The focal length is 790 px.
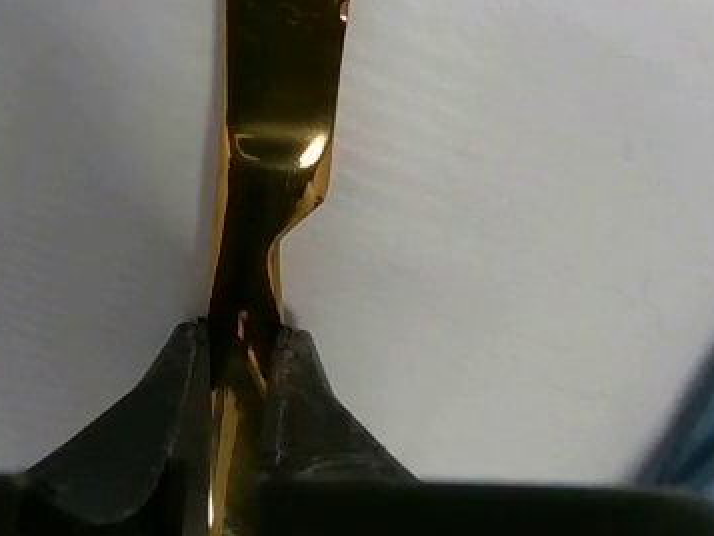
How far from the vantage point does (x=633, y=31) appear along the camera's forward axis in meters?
0.134

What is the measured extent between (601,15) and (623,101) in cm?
1.6

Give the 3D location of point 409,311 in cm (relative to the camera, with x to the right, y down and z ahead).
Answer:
(1.0, 0.8, 15.4)

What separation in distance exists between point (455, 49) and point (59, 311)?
0.083 meters

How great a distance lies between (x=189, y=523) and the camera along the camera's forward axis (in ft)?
0.258

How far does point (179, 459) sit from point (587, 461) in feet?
0.415

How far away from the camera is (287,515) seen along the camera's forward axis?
3.4 cm

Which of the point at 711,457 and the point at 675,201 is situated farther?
the point at 711,457

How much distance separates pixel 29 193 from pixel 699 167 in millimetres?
120

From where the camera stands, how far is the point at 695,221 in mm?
156

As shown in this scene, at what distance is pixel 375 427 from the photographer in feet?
0.550

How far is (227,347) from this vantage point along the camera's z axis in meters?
0.145

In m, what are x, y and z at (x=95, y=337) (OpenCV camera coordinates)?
(-0.049, 0.013, 0.143)

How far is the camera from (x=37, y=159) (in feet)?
0.405

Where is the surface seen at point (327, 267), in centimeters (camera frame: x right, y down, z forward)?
(-0.6, 0.0, 14.5)

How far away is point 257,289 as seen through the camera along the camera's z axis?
141mm

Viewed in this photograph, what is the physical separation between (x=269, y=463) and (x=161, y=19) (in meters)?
0.070

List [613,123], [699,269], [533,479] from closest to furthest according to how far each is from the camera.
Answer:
[613,123] < [699,269] < [533,479]

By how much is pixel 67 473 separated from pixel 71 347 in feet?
0.231

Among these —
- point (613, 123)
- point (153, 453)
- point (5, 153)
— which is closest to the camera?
point (153, 453)

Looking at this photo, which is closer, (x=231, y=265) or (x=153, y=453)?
(x=153, y=453)

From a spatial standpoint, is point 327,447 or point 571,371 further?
point 571,371

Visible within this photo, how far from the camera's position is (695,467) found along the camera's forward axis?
0.622 ft
